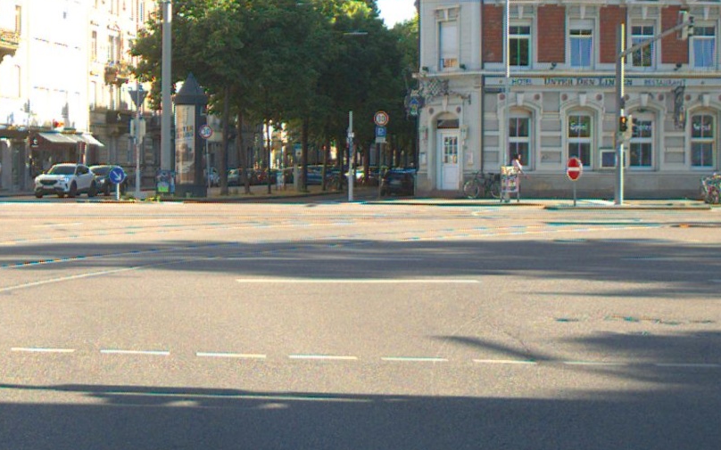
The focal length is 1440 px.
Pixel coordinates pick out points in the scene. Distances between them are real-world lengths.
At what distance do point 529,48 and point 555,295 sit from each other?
44.1 m

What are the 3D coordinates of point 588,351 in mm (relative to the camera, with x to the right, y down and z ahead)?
(1770, 937, 11677)

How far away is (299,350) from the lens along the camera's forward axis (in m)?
11.2

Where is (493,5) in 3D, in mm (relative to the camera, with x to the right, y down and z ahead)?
(5305, -8414, 58674)

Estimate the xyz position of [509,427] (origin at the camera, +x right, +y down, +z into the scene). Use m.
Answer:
(0.84, 1.09, 8.44)

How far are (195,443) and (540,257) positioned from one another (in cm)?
1411

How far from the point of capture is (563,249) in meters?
22.9

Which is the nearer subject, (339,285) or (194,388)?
(194,388)

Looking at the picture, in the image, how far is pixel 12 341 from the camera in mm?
10843

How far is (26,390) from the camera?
29.0 ft

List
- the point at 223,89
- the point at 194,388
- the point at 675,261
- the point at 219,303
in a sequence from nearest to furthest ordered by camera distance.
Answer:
the point at 194,388 → the point at 219,303 → the point at 675,261 → the point at 223,89

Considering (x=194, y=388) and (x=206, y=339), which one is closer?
(x=194, y=388)

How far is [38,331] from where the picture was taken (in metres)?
11.5

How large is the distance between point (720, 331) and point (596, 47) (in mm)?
47253

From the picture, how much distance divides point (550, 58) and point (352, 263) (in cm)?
4092

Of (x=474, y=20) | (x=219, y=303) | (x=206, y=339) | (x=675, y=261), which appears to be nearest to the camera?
(x=206, y=339)

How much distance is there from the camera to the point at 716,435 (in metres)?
8.42

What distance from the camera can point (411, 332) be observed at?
1250 cm

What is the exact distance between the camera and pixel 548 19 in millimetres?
58990

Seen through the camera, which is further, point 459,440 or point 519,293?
point 519,293

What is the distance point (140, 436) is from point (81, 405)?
0.90m

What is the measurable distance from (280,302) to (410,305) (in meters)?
1.28

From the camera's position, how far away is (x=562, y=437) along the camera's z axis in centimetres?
810
